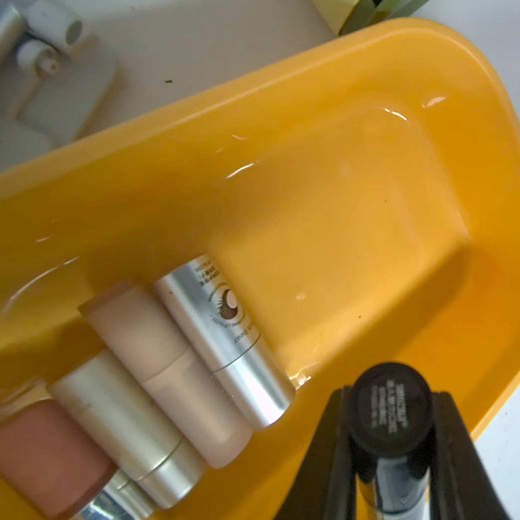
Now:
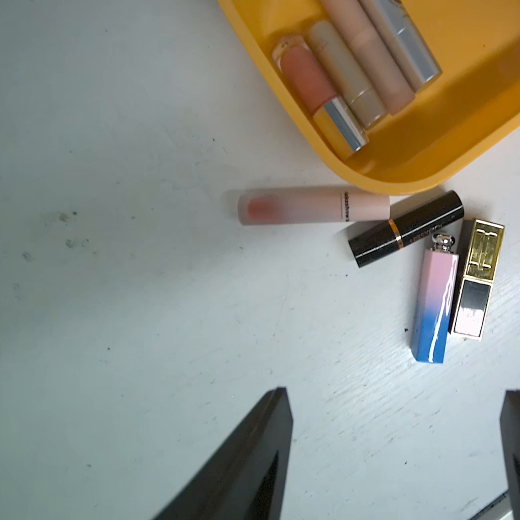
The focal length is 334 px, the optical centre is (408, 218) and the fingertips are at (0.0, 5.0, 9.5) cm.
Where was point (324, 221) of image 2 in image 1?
out of view
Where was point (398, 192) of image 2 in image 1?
out of view
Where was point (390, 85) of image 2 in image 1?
[215, 430]
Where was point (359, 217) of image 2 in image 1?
out of view
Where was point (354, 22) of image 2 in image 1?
[152, 353]
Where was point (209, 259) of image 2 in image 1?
out of view
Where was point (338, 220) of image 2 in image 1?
out of view
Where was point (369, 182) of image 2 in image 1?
out of view
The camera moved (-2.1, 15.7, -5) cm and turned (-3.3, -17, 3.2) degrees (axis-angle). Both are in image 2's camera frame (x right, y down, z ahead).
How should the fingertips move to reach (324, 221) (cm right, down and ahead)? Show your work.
In image 1: out of view, so can't triangulate
Depth ≈ 21.2 cm
Right of the camera = (x - centre x) · depth / focal length = (324 - 408) · 21.2 / 334 = -5.3 cm
Down from the camera = (y - centre y) · depth / focal length = (221 - 218) · 21.2 / 334 = 0.2 cm
From the fingertips = (right, down, depth) - fingertips = (-5.3, 0.2, 21.2) - (0.0, 5.0, 9.5) = (-5.3, -4.8, 11.7) cm
Between the fingers? no
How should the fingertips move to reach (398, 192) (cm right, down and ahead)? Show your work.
In image 1: out of view, so can't triangulate
Depth ≈ 16.5 cm
Right of the camera = (x - centre x) · depth / focal length = (398 - 408) · 16.5 / 334 = -0.5 cm
Down from the camera = (y - centre y) · depth / focal length = (192 - 218) · 16.5 / 334 = -1.3 cm
From the fingertips = (right, down, depth) - fingertips = (-0.5, -1.3, 16.5) - (0.0, 5.0, 9.5) = (-0.5, -6.3, 7.0) cm
Between the fingers? no
